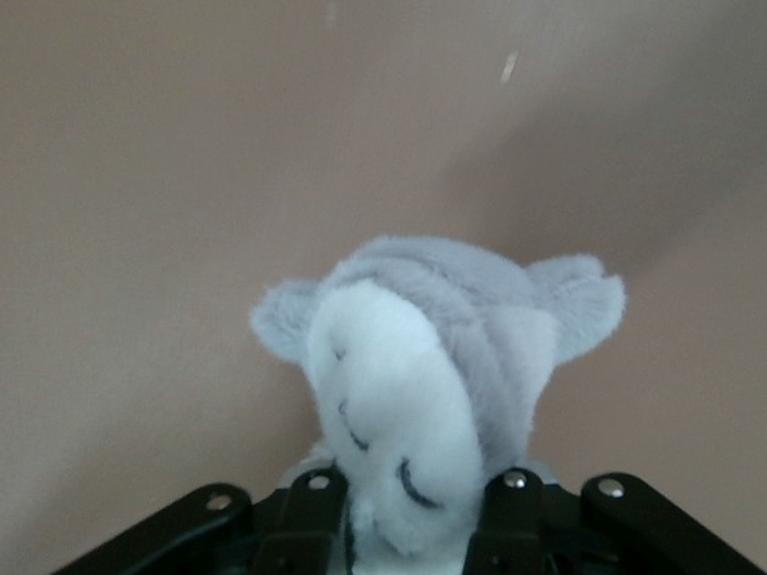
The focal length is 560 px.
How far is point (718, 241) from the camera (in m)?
0.259
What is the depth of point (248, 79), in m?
0.261
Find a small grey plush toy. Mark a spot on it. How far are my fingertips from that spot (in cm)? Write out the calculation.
Where the fingertips would meet: pixel (420, 435), depth ≈ 16.4 cm
Small grey plush toy: pixel (429, 344), depth ≈ 12.8 cm
Forward = object depth − fingertip depth = 12.8 − 16.4 = -3.6 cm
Right of the fingertips ≈ 0.5 cm
Down from the fingertips ≈ -3.4 cm
Straight-line distance = √(forward² + right² + down²) = √((-3.6)² + 0.5² + (-3.4)²) = 5.0 cm
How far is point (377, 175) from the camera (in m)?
0.264
